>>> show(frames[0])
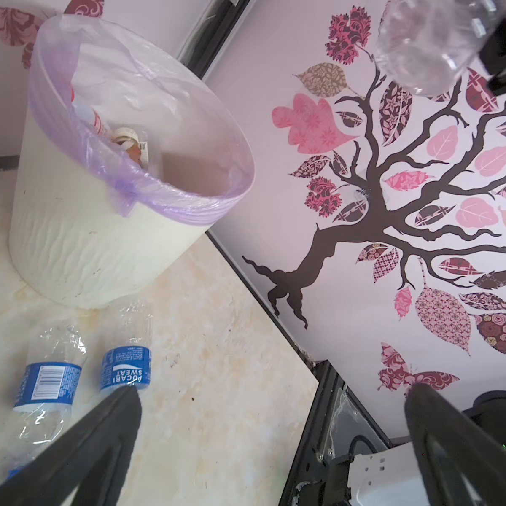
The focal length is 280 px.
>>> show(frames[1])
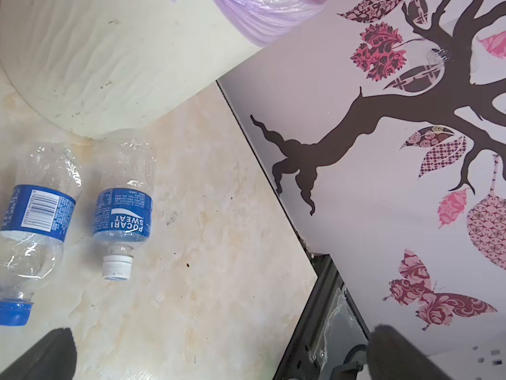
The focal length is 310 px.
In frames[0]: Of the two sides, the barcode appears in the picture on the left.
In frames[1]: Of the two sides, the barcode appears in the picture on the left.
